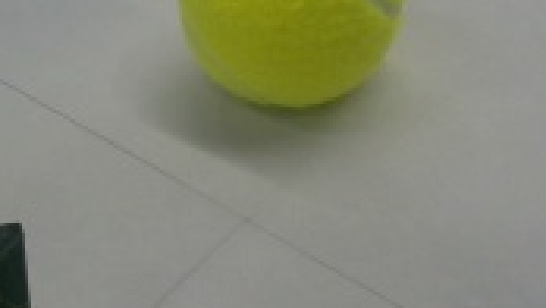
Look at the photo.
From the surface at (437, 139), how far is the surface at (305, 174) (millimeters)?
42 millimeters

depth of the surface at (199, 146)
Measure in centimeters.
21.2 centimeters

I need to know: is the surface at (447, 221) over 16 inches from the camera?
no

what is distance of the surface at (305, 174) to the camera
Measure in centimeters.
20.1 centimeters

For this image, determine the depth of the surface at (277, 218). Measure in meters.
0.188 meters

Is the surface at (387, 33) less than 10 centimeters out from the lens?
no

